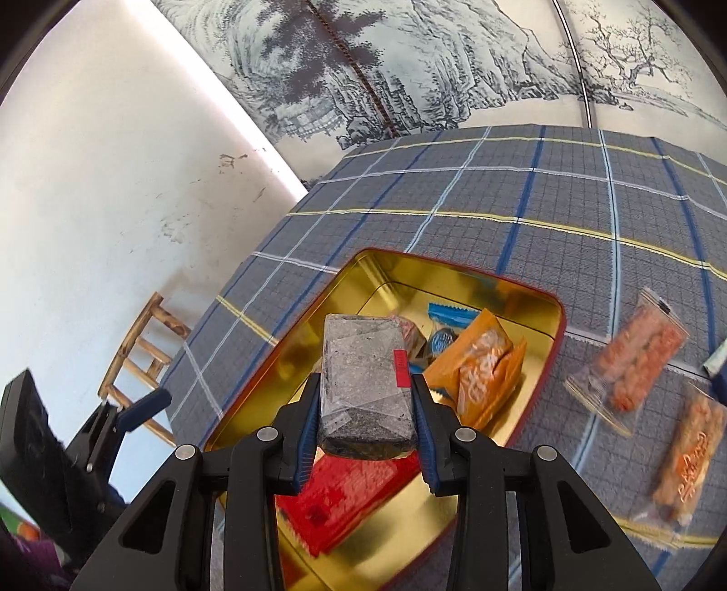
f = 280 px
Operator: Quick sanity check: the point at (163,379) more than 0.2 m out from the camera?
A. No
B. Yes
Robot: B.
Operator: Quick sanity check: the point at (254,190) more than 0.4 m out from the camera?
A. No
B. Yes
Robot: B.
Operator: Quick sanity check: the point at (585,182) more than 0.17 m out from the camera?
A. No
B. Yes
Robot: B.
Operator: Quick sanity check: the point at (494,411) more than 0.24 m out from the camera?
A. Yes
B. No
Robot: B.
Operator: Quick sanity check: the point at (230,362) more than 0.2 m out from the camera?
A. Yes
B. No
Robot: A.
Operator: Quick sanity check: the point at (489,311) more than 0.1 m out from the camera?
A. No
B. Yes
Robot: B.
